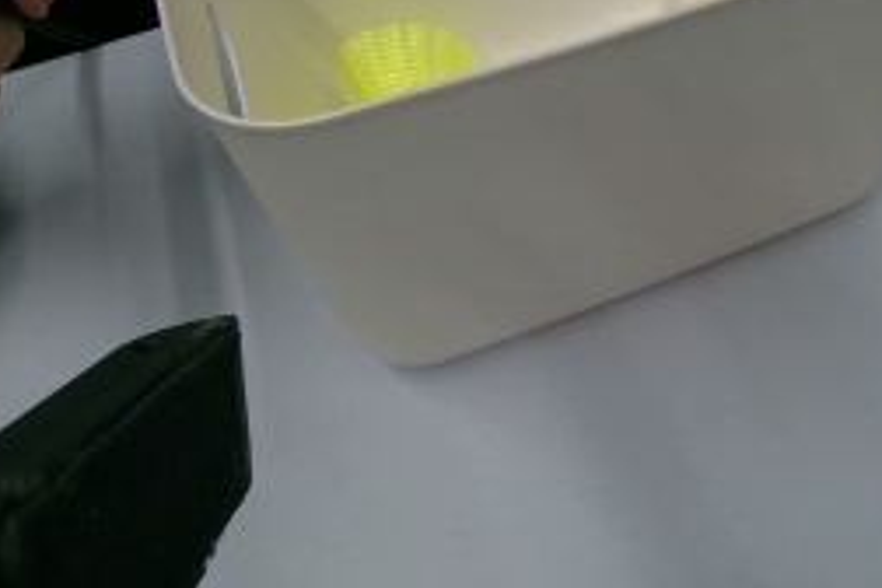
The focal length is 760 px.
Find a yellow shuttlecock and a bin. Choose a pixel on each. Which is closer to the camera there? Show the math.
Yellow shuttlecock: pixel (400, 57), depth ~ 33.2 cm
Bin: pixel (698, 8), depth ~ 19.3 cm
Depths: 19.3 < 33.2
Closer: bin
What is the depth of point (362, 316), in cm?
26.8
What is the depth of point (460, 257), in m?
0.247
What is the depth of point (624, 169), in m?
0.239
